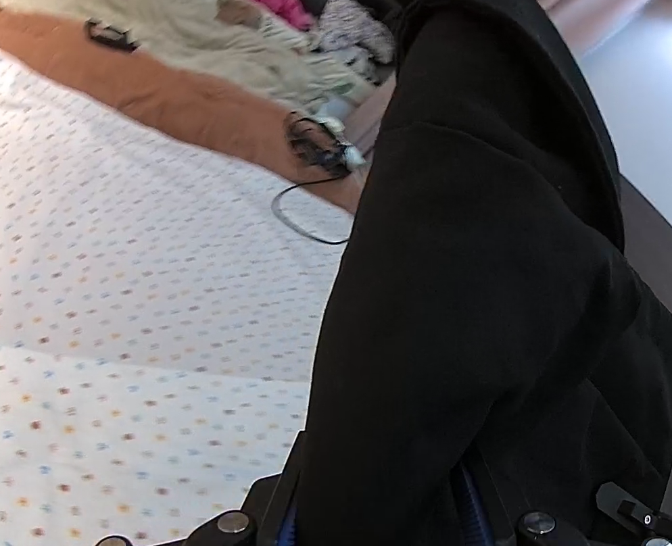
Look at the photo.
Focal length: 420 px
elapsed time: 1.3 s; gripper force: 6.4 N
Q1. I'd like the distance from the camera to the spot at pixel (163,107). (Unit: m)
A1. 0.621 m

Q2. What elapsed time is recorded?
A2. 1.3 s

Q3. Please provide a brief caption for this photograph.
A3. Black garment held over a bed

Q4. Does the large black garment seen at (487,259) fall at a range of less than 0.05 m from the camera? Write 1 for yes and 0 for no.
A4. 0

Q5. From where this photo was taken, how far away is the white dotted sheet seen at (46,285) (m)?
A5. 0.338 m

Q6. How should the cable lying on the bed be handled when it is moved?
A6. Lift it gently, without tugging or kinking it.

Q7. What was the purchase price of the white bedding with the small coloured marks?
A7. The photo cannot show its price.

